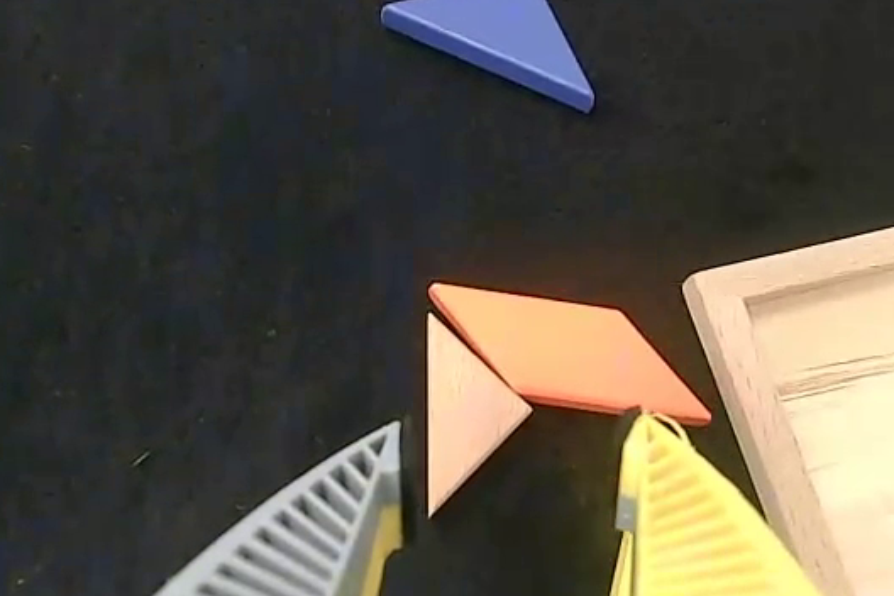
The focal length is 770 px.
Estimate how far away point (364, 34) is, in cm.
22.3
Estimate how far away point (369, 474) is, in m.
0.11
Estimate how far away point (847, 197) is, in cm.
21.8
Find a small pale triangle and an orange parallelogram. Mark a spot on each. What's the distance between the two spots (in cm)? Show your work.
Small pale triangle: pixel (464, 410), depth ≈ 17.8 cm
Orange parallelogram: pixel (569, 351), depth ≈ 18.9 cm
Offset across the image ≈ 2.9 cm
Depth offset = 18.9 - 17.8 = 1.1 cm
Total distance = sqrt(offset across the image^2 + depth offset^2) = sqrt(2.9^2 + 1.1^2) = 3.1 cm
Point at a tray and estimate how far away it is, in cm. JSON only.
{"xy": [874, 412], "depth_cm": 19.6}
